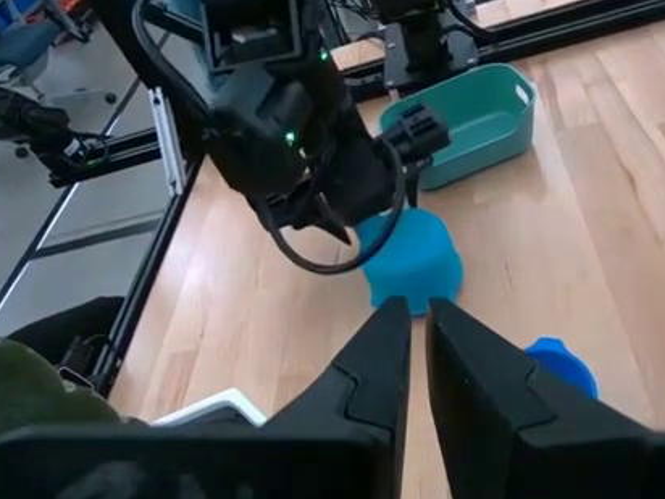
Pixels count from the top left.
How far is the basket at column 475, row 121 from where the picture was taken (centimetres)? Around 59.1 cm.
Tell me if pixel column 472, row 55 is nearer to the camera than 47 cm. no
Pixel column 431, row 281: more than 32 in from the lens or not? no
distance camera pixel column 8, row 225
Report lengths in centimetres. Looks like 267.8 cm.
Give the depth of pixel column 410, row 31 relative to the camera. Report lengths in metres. It's 0.640 m away.
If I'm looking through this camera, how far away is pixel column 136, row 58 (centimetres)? 70.3 cm.
